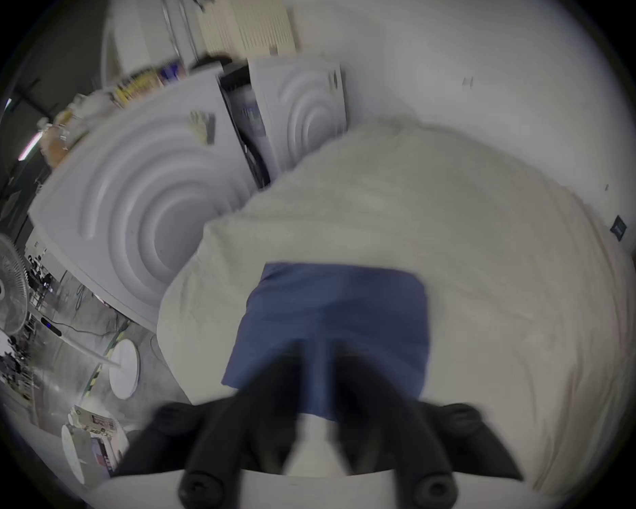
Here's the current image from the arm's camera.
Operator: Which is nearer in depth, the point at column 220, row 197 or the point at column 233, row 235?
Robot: Closer: the point at column 233, row 235
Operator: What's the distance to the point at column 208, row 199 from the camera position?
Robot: That's 45.6 cm.
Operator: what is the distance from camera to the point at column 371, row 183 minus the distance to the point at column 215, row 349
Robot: by 16.0 cm
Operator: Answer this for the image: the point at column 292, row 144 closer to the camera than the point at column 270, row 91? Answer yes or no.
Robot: no
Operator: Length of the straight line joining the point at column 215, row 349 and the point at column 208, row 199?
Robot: Around 39.1 cm.
